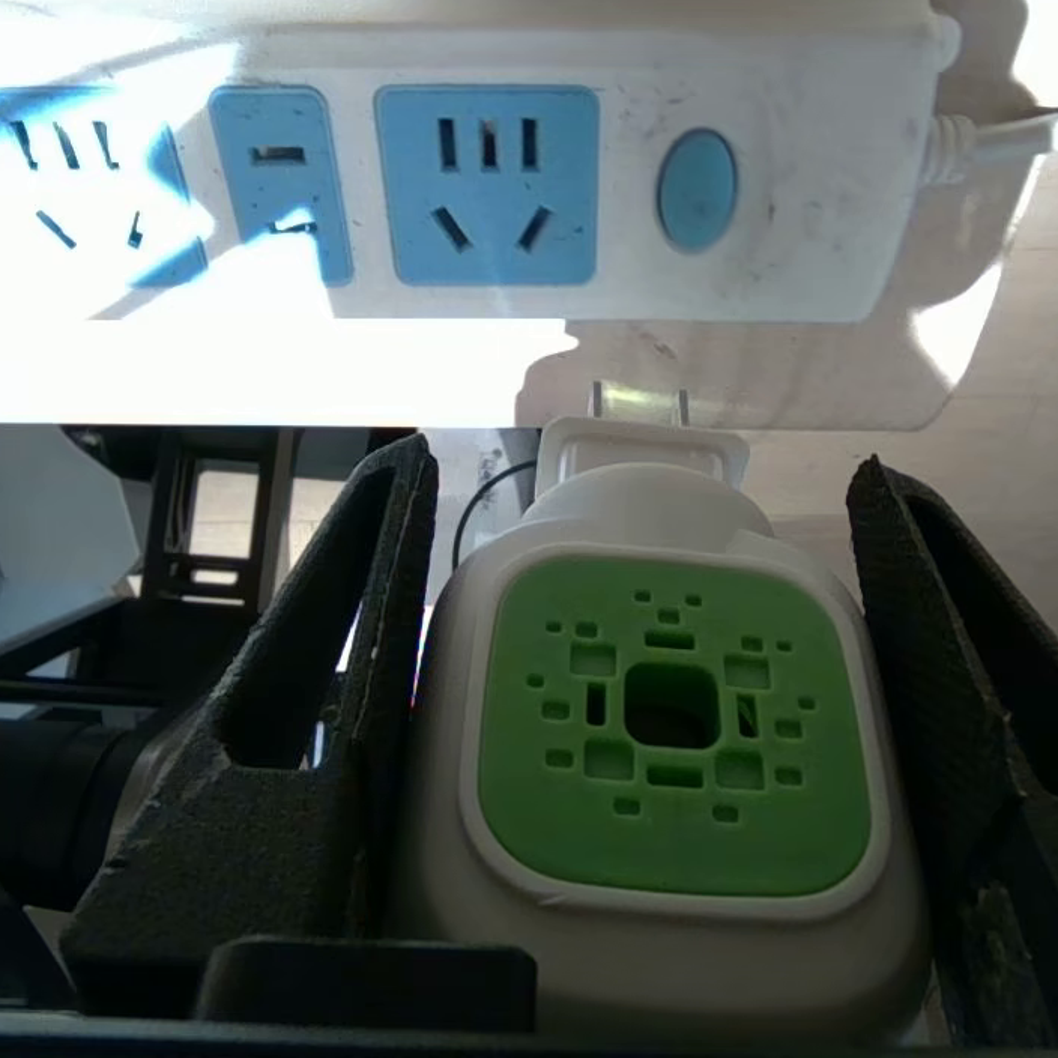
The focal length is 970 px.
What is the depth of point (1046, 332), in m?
1.121
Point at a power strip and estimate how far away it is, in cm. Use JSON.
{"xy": [493, 146], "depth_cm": 15.4}
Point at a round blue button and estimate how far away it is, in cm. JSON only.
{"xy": [701, 169], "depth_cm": 15.8}
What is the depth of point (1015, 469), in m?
1.266
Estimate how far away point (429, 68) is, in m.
0.146
